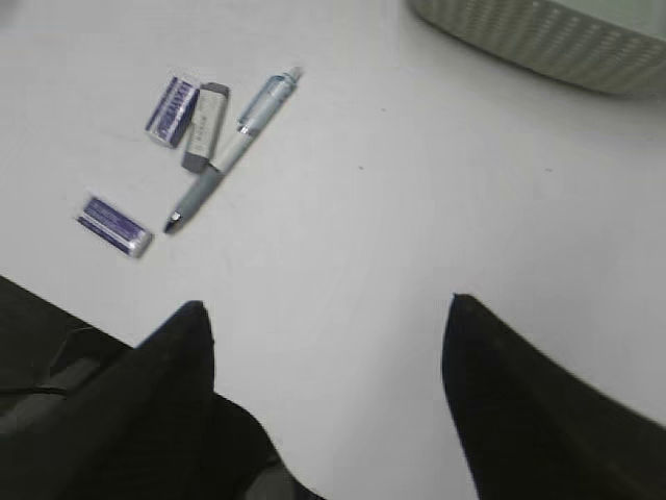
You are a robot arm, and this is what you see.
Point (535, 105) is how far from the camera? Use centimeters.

It's roughly 34.2 centimeters from the lens.

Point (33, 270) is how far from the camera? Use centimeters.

It's roughly 34.3 centimeters from the lens.

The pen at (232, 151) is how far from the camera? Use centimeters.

It's roughly 33.8 centimeters from the lens.

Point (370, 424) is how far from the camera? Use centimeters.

It's roughly 32.0 centimeters from the lens.

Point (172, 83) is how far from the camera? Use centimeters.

It's roughly 34.1 centimeters from the lens.

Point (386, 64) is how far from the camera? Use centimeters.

It's roughly 35.0 centimeters from the lens.

